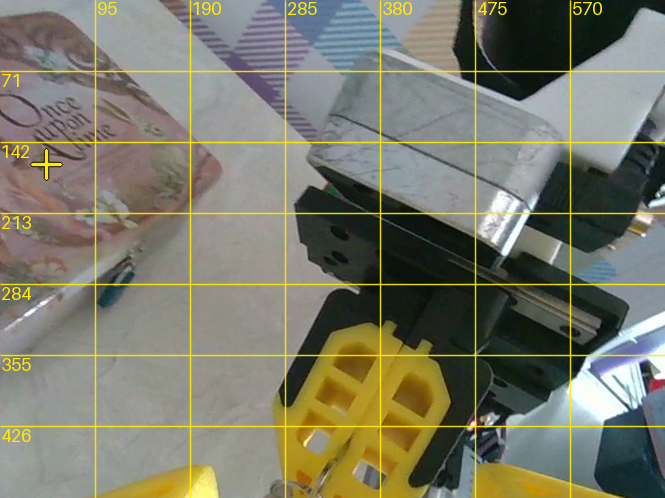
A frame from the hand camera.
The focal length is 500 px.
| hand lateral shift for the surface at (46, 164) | 187 millimeters to the left |
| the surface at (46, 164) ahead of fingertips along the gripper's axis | 250 millimeters |
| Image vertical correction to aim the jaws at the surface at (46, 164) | up |
